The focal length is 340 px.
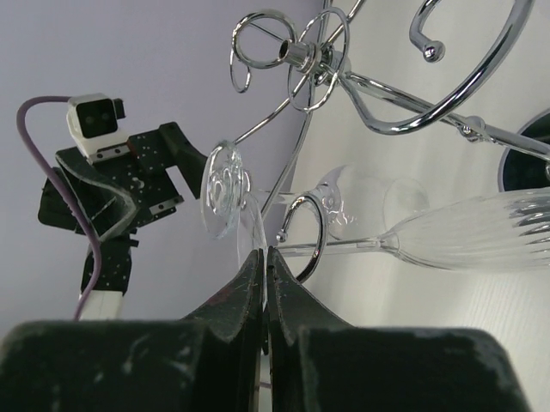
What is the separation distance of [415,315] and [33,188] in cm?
74.5

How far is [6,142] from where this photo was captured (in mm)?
645

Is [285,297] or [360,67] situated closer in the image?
[285,297]

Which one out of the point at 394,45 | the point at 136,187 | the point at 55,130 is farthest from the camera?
the point at 55,130

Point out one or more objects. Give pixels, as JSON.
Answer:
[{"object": "clear ribbed wine glass", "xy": [481, 232]}]

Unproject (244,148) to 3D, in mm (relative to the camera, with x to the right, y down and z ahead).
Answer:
(-77, -151, 851)

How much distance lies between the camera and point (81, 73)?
2.219 ft

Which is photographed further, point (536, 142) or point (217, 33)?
point (217, 33)

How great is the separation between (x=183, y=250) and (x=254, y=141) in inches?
12.86

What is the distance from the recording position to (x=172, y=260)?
824 mm

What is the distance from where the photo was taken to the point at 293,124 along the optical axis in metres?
0.90

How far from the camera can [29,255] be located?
69.4cm

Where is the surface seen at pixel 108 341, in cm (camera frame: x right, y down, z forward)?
(-1.6, 1.3, 3.2)

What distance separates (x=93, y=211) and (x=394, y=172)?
0.44m

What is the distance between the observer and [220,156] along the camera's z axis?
0.24 metres

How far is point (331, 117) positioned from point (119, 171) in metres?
0.50

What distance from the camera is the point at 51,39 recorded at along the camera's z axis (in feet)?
2.12

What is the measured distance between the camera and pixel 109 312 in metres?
0.45
